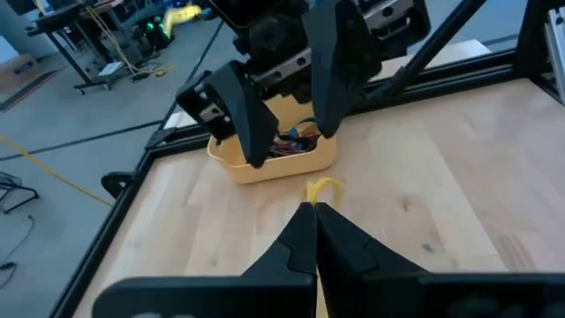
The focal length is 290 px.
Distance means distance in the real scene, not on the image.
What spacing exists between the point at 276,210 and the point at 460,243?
23.2 cm

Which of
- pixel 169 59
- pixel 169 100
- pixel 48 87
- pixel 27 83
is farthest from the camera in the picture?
pixel 27 83

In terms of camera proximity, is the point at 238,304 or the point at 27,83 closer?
the point at 238,304

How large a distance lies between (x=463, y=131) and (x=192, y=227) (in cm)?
44.1

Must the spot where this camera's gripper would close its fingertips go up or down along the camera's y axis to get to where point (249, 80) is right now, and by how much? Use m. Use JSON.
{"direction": "up", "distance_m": 0.078}

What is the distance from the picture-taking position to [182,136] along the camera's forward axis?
63.1 centimetres

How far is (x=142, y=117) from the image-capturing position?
2.921 meters

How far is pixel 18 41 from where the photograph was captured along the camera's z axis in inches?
187.59

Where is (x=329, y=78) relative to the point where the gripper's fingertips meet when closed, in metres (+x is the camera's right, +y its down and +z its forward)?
(0.013, -0.063, 0.041)

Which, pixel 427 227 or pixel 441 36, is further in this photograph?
pixel 441 36

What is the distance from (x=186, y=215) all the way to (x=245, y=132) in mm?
345

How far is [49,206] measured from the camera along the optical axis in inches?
85.75

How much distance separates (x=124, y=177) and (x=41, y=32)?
4.259 m

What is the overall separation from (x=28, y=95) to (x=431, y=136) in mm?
6406

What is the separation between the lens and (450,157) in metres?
0.401

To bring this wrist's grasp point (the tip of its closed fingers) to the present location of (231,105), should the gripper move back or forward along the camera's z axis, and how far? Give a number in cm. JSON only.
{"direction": "forward", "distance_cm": 7.7}

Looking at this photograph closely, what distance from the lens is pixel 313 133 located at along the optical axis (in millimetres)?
474

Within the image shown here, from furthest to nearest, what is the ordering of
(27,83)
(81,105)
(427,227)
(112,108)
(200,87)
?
(27,83)
(81,105)
(112,108)
(427,227)
(200,87)

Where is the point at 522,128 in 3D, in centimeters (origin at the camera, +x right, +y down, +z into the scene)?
(33.7, -4.7, 40.1)

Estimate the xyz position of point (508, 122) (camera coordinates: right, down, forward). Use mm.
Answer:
(329, -58, 416)

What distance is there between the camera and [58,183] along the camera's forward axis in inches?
94.13

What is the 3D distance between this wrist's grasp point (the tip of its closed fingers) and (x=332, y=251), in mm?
34

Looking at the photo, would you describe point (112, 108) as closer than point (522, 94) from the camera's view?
No

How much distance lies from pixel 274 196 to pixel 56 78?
628.1 cm

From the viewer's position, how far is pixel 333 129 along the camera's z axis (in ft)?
0.476

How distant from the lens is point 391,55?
195 millimetres

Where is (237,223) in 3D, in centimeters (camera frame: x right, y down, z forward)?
(-7.1, 9.1, 42.5)
